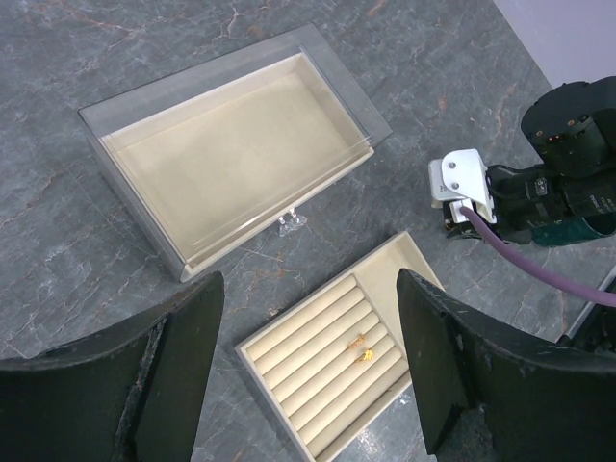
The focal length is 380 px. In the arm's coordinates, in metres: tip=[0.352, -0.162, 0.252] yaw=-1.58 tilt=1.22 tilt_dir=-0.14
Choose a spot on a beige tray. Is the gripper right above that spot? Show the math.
Beige tray: at (308, 337)
Going straight down, the gripper lands at: (230, 326)
Offset right in the image: about 0.076 m
Offset up in the image: about -0.010 m
Image right, in the arm's axes = (cos(yaw), sin(yaw)) = (cos(-1.58), sin(-1.58)) = (-0.009, -1.000)
Image up, in the arm's axes = (-sin(yaw), cos(yaw)) = (1.000, -0.009)
Move = offset right * image right + offset up * image up = 0.076 * (-0.009, -1.000) + (-0.010) * (1.000, -0.009) = (-0.011, -0.076) m
Goal = tip + move = (0.352, -0.162) + (-0.011, -0.076) = (0.341, -0.238) m
Length of the move = sqrt((-0.011)^2 + (-0.076)^2) = 0.077 m
Lined up (within 0.02 m)? 0.077 >= 0.02, so no
